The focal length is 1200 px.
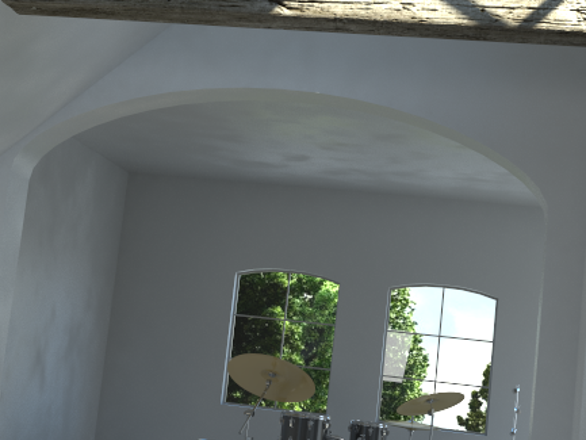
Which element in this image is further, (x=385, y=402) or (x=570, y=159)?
(x=385, y=402)

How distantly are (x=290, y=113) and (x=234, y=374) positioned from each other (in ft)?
6.15

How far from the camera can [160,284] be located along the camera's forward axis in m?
11.0

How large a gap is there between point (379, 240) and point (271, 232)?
98 centimetres

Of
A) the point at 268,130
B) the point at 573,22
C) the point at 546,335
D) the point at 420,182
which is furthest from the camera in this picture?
the point at 420,182

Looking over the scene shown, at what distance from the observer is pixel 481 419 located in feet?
34.4

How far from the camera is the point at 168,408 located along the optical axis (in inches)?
425

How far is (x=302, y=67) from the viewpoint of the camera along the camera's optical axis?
224 inches

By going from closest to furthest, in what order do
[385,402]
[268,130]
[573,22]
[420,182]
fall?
[573,22] → [268,130] → [420,182] → [385,402]

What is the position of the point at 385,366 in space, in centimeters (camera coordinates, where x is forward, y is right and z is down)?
(1066, 81, 129)

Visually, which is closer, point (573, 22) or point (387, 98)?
point (573, 22)

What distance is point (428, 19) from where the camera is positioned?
434cm

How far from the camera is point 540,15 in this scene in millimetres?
4281

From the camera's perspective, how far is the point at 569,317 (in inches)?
211

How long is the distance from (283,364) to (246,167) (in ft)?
8.32

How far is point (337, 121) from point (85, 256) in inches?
127

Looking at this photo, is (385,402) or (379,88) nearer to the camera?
(379,88)

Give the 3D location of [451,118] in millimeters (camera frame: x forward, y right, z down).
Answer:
(5550, 729, -468)

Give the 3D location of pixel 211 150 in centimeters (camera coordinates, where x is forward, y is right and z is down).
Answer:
(951, -65, -55)

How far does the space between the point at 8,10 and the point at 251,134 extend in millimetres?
4041

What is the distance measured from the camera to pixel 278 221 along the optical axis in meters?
10.9

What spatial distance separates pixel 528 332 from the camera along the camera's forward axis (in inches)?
410

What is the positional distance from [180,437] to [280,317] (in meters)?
1.40
